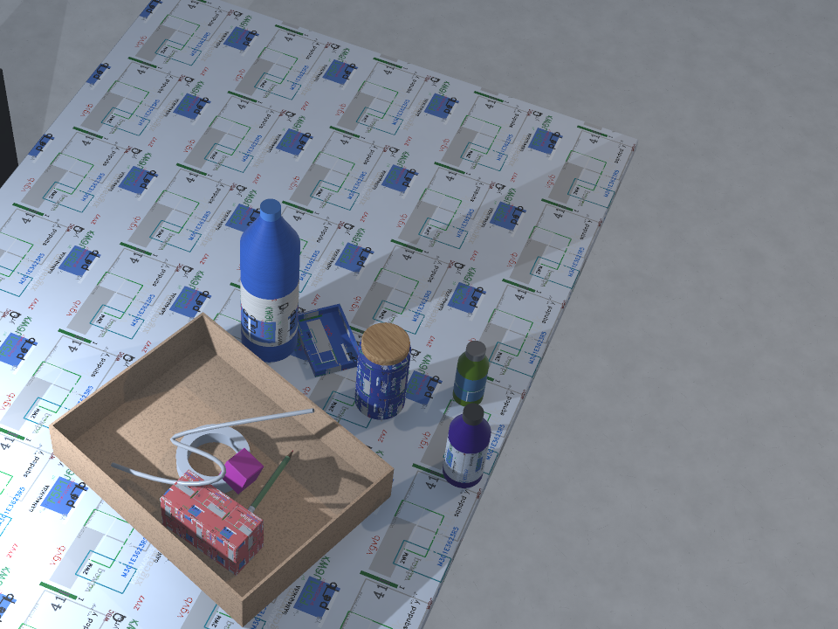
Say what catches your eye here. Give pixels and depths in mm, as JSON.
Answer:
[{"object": "box", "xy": [212, 522], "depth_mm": 2188}, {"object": "tray", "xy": [327, 340], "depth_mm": 2494}]

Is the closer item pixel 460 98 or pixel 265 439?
pixel 265 439

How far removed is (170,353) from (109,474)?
0.703ft

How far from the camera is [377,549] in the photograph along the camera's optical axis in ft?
7.444

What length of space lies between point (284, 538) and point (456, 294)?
536 mm

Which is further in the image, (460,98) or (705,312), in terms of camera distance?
(705,312)

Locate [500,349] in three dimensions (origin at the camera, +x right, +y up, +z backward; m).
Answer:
(0.130, -0.056, -2.514)

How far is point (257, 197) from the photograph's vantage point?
8.778 feet

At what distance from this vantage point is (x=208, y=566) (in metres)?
2.227

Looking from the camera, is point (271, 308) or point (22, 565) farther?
point (271, 308)

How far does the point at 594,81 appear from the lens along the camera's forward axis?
4.259 metres

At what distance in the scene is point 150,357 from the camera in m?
2.369

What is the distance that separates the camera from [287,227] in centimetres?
228.2

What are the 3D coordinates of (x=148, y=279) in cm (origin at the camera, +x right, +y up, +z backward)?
(-43.5, 5.7, -254.7)

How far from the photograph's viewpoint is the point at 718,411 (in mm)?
3602

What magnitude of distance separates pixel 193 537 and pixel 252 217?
636mm

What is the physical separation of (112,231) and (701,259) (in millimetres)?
1757

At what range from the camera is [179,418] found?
2.379m
